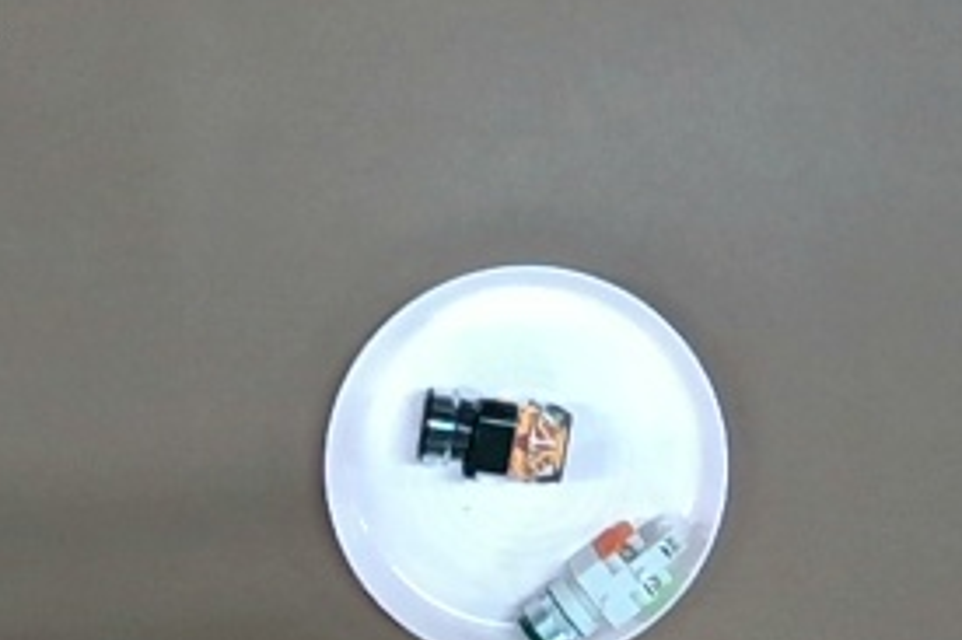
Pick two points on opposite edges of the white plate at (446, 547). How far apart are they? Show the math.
Real size ≈ 18.4 cm
Edge pixels: (327, 466), (725, 466)
Size in pixels = 725 - 327 = 398 px
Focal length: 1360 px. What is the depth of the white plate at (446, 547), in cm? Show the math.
Distance = focal length · real size / size in pixels = 1360 · 18.4 / 398 = 62.9 cm
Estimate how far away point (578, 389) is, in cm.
63.1
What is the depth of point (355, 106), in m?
0.63
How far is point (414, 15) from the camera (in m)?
0.63
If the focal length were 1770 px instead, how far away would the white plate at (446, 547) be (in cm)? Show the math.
Distance = focal length · real size / size in pixels = 1770 · 18.4 / 398 = 81.8 cm
